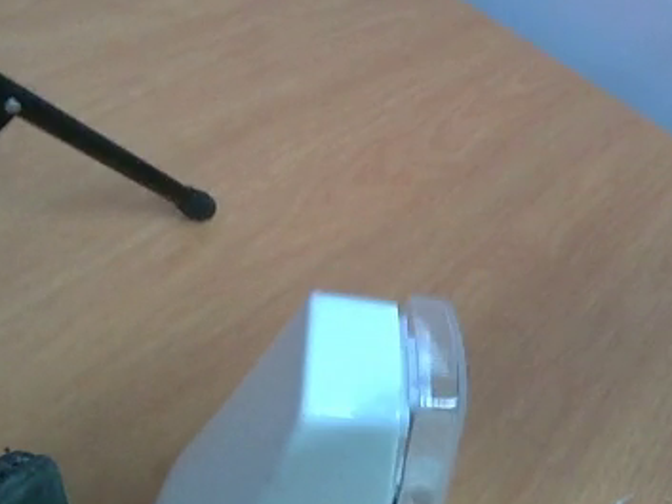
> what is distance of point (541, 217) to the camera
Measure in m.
0.534 m.
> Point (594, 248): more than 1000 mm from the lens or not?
Nope.
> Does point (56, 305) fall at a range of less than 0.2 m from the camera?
Nope.
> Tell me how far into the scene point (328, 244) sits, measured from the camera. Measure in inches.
18.8 in.
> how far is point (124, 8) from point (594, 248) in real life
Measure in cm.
40.9 cm.
